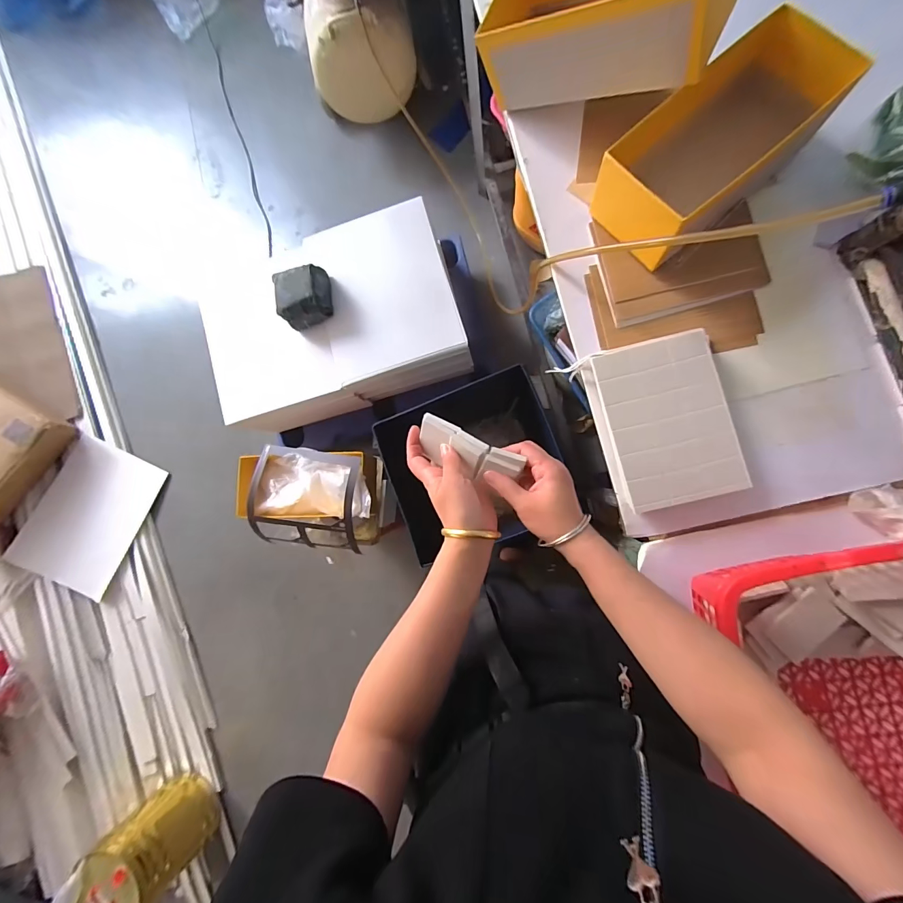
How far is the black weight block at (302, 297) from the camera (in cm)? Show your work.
Edges: (303, 265), (302, 331)
Real size ≈ 17.4 cm
Size in pixels = sqrt((303 - 302)^2 + (331 - 265)^2) = 66 px
Focal length ≈ 380 px
Depth = focal length * real size / size in pixels = 380 * 17.4 / 66 = 100.2 cm
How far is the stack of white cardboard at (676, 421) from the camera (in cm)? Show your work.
Edges: (643, 341), (690, 503)
Real size ≈ 25.3 cm
Size in pixels = sqrt((690 - 643)^2 + (503 - 341)^2) = 169 px
Depth = focal length * real size / size in pixels = 380 * 25.3 / 169 = 56.9 cm
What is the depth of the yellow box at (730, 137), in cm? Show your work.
Edges: (607, 233), (841, 39)
Real size ≈ 43.6 cm
Size in pixels = sqrt((841 - 607)^2 + (233 - 39)^2) = 304 px
Depth = focal length * real size / size in pixels = 380 * 43.6 / 304 = 54.5 cm
